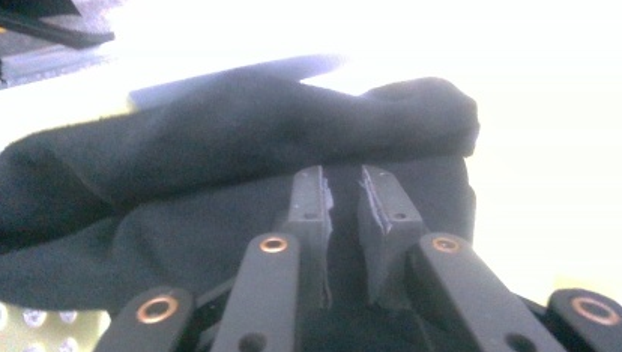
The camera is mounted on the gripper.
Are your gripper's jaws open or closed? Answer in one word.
Open
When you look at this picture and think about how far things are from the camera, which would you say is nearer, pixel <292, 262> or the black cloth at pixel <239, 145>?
Pixel <292, 262>
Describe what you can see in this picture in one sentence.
A two-jawed grey gripper with copper-coloured pivots points towards a rumpled dark cloth on a bright, overexposed surface, with a dark object at the top left.
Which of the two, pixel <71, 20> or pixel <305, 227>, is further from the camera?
Pixel <71, 20>
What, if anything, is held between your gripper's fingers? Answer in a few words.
Nothing appears to be held.
